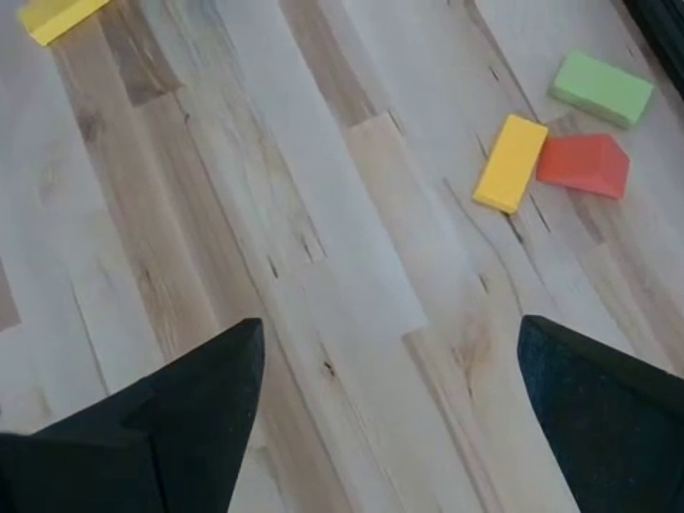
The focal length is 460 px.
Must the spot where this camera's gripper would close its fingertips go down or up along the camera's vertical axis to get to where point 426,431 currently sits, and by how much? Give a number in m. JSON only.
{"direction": "down", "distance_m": 0.094}

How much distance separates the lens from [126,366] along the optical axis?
12.54 inches

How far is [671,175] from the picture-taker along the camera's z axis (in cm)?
31.0

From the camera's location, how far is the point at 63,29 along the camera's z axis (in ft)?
1.17

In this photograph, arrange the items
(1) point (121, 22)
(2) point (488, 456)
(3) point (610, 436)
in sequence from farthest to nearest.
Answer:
(1) point (121, 22) > (2) point (488, 456) > (3) point (610, 436)

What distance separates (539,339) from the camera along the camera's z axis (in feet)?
0.31

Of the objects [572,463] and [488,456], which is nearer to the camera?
[572,463]

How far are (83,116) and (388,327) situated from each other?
276 millimetres

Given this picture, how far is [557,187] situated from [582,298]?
7.7cm

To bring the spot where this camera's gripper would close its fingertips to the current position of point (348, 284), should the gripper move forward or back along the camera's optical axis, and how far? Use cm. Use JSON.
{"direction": "forward", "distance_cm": 20.7}

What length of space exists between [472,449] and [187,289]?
218mm

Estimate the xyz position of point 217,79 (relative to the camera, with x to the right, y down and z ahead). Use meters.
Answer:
(-0.093, -0.132, 0.346)

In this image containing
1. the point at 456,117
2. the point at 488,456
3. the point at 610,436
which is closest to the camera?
the point at 610,436

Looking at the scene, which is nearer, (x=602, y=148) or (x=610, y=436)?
(x=610, y=436)

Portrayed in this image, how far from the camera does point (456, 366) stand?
30.3 centimetres

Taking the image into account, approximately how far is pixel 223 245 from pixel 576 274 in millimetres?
242

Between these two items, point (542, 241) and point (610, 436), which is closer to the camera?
point (610, 436)

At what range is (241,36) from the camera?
350 mm

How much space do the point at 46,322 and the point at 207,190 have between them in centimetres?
14.7

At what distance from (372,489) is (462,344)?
110mm

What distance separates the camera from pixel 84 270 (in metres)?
0.33

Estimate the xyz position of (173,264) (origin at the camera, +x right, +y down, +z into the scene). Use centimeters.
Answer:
(-11.9, 0.6, 32.7)

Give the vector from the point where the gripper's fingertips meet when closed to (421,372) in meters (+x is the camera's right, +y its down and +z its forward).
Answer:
(0.040, 0.057, 0.195)

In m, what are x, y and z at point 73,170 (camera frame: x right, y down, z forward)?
(-0.199, -0.064, 0.344)

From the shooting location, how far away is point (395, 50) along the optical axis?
339 mm

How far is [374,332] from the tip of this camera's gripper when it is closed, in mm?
204

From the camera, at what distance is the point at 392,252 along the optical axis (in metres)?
0.32
